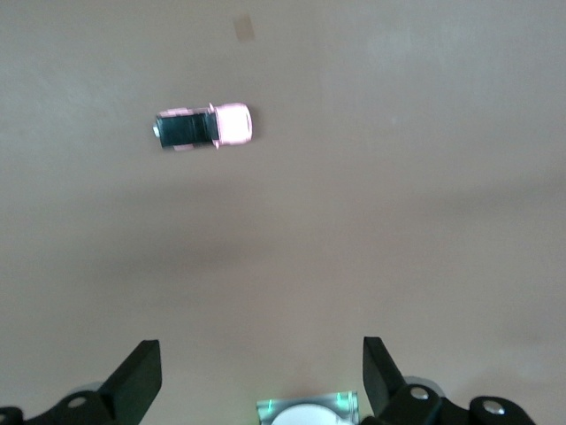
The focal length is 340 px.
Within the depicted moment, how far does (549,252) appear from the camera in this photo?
55.9cm

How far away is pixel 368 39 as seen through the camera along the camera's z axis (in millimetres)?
464

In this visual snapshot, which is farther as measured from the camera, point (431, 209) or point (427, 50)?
point (431, 209)

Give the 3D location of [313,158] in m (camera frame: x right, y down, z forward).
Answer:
(0.042, -0.086, 0.514)

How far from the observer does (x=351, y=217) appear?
541mm

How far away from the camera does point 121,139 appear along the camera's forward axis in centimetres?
50.5

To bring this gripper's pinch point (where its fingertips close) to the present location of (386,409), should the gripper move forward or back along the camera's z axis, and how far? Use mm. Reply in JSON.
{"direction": "back", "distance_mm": 64}

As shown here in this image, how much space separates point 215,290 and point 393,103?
0.408m

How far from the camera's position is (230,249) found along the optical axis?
21.95 inches

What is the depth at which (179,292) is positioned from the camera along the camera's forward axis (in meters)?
0.582

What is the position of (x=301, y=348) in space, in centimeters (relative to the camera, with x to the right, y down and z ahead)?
(2.8, 23.8, 61.7)

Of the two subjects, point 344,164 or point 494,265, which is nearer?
point 344,164

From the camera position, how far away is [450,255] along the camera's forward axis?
1.840 ft

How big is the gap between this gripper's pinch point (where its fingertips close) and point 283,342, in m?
0.477

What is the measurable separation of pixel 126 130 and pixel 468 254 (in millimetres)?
571

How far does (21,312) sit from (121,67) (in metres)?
0.457

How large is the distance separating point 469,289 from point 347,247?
22.7cm

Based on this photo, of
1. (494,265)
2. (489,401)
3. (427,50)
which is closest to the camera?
(489,401)

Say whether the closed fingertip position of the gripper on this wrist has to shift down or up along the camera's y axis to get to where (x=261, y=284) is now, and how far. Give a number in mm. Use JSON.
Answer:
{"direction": "down", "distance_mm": 53}

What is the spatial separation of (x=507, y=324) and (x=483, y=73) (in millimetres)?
427

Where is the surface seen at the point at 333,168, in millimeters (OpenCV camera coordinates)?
(73, -72, 518)

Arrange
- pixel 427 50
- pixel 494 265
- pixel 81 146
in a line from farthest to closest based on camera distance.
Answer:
1. pixel 494 265
2. pixel 81 146
3. pixel 427 50

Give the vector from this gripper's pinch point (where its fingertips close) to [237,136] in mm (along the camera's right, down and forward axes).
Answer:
(-58, -175, 322)

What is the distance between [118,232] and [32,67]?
10.18 inches

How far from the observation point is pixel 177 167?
0.519 meters

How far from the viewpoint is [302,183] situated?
0.525 meters

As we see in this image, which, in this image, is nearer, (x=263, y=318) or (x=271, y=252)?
(x=271, y=252)
